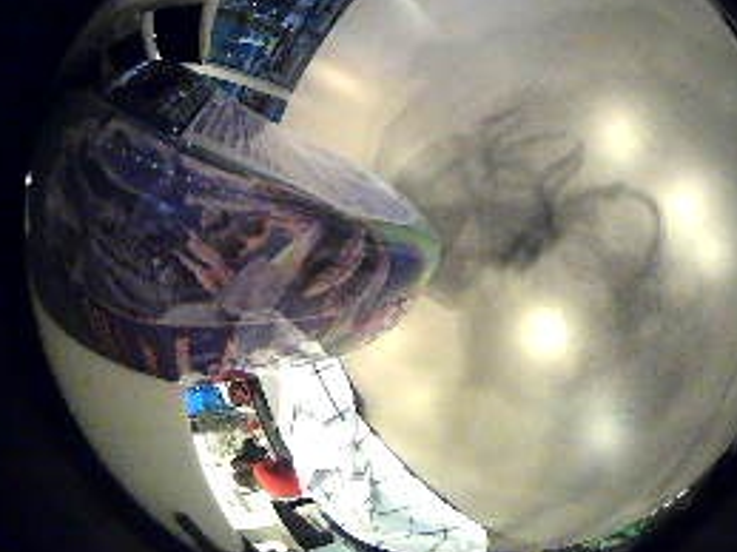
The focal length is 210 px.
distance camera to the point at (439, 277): 14.7 cm
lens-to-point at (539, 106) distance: 7.7 cm
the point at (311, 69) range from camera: 35.5 cm
